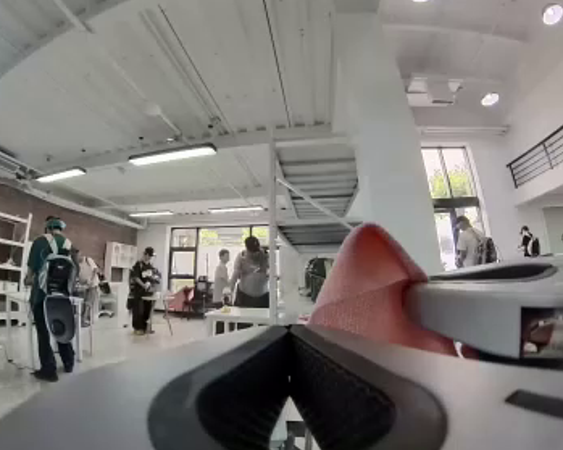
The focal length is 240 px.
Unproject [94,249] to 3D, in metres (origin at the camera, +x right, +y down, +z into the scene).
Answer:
(-4.241, 0.618, 4.781)

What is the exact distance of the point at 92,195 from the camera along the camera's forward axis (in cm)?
464.9

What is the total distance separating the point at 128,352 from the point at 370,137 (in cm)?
385.3

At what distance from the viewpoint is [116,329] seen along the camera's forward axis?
12.643ft

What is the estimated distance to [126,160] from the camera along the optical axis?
3088mm

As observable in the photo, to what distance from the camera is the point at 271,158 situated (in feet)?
4.078

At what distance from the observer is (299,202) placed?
229.8 centimetres

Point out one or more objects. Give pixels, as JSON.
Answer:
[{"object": "cloth", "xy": [363, 281]}]

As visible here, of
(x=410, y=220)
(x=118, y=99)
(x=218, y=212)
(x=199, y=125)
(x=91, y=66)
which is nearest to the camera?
(x=410, y=220)

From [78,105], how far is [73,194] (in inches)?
128.31

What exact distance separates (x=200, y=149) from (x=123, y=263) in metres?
4.134

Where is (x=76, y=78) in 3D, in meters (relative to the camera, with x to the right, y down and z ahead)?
(-1.992, -1.365, 1.689)

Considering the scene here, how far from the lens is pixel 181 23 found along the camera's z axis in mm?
1375

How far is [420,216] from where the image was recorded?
867 millimetres

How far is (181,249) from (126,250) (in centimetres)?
134.6

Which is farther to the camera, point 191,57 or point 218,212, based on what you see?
point 218,212

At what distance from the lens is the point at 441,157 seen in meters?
5.280

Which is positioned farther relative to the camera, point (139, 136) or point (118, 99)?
point (139, 136)
